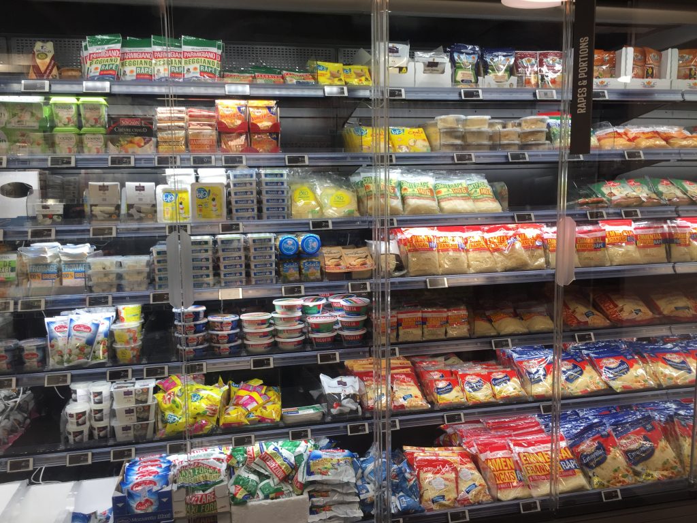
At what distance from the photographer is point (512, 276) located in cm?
257

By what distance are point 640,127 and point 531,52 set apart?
2.35 ft

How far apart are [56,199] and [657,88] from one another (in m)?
2.88

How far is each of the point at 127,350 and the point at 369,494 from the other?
126 cm

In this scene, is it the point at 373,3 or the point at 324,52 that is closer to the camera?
the point at 373,3

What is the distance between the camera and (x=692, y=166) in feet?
9.78

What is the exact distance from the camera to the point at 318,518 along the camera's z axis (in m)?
2.28

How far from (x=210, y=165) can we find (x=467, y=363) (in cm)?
167

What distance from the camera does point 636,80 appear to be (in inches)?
102

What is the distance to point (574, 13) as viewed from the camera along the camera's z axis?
2246mm

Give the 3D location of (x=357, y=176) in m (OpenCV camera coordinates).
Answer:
(0.04, -0.44, 2.72)

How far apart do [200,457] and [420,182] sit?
5.50ft

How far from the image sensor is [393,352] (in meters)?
2.47

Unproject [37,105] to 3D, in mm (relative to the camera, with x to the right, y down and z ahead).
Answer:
(-1333, -666, 2252)

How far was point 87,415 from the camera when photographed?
227 cm

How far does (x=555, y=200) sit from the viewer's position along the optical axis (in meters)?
2.99

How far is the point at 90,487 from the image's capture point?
2344mm

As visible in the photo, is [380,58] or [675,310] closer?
[380,58]

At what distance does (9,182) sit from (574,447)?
2842 mm

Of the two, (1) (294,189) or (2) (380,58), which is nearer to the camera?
(2) (380,58)

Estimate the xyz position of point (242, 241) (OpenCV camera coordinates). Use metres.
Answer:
(-0.49, -0.09, 2.45)
